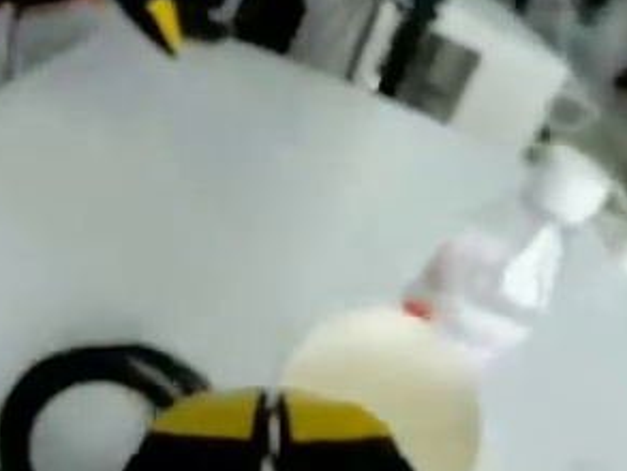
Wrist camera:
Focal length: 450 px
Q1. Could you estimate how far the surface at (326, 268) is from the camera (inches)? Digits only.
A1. 12.8

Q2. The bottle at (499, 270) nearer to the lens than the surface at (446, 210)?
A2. yes

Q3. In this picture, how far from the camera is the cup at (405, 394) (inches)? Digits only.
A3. 5.0

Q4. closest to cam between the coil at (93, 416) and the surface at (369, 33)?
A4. coil at (93, 416)

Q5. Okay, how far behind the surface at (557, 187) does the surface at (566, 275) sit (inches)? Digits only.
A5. 11.0

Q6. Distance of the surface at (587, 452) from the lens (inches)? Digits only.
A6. 10.8

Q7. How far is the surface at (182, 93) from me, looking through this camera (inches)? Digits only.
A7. 17.2

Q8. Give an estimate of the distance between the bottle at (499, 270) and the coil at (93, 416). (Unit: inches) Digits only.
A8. 7.7

